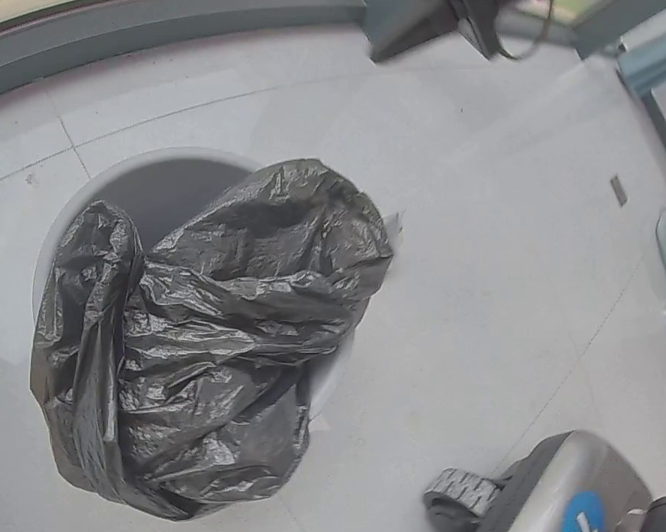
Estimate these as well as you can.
Q: Do you think the spot at 244,246 or the spot at 108,455 is closer to the camera?
A: The spot at 108,455.
Q: What's the distance from my viewpoint to the spot at 567,257? (in inches) A rough figure will do.
A: 38 inches.
Q: Who's closer to the camera, the spot at 261,199 or the spot at 147,79?
A: The spot at 261,199.
Q: How far away does the spot at 307,358 sit from the point where this was shot? (in inches) A rough figure will do.
A: 10 inches.
Q: The spot at 261,199 is how far from the spot at 460,298? (in inches) A rough figure will do.
A: 21 inches.
Q: How far does the camera sit from the spot at 460,298? (in inches) A rough figure will do.
A: 28 inches.
